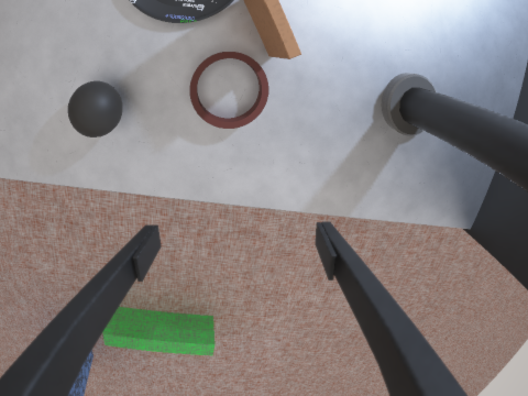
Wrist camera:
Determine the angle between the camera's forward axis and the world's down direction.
About 28 deg
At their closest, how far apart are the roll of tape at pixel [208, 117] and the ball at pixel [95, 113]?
About 80 mm
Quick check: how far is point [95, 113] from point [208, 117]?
About 131 mm
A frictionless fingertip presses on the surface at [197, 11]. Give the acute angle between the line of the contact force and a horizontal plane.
About 65 deg
